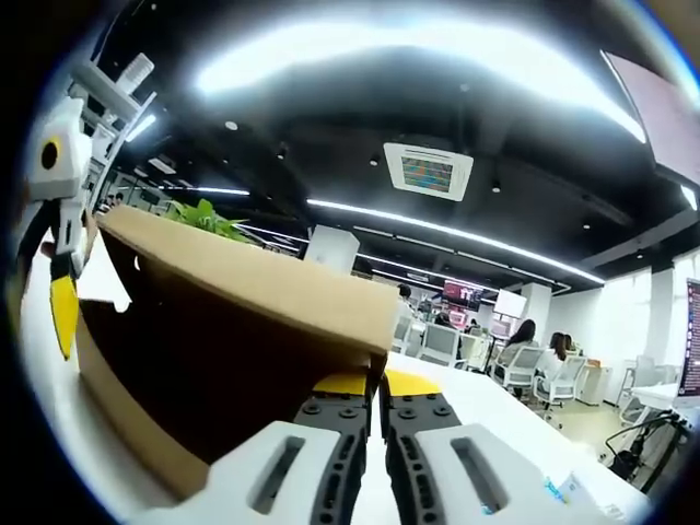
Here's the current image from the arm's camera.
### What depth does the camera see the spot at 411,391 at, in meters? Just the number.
0.09

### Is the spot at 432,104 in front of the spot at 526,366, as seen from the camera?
yes

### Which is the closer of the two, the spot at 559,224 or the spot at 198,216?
spot at 198,216

